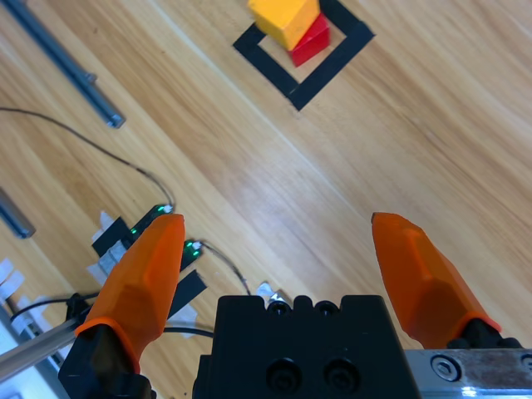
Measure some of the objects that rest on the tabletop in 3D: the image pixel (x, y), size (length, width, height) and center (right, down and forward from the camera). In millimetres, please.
- red block: [317, 38]; [42, 14, 41]; [43, -144, 309] mm

